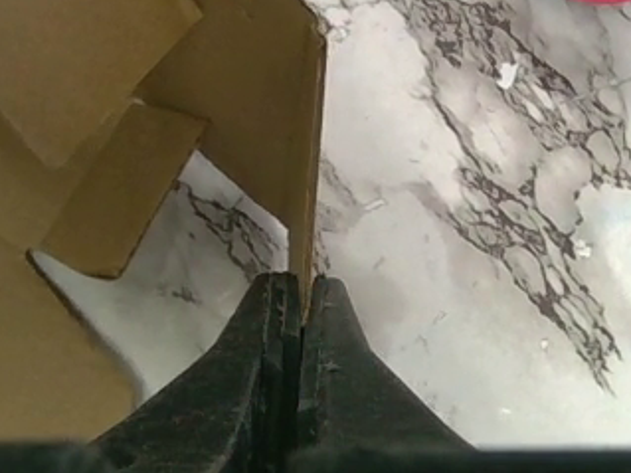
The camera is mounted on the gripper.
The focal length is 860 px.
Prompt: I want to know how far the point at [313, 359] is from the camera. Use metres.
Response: about 0.103 metres

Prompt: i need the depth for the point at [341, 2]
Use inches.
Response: about 9.9 inches

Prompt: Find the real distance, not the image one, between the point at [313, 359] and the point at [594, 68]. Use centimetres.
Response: about 18.4 centimetres

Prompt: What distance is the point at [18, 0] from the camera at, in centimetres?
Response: about 13.8 centimetres

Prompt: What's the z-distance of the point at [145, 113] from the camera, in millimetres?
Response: about 213 millimetres

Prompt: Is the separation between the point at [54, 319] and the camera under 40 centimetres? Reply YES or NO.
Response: YES

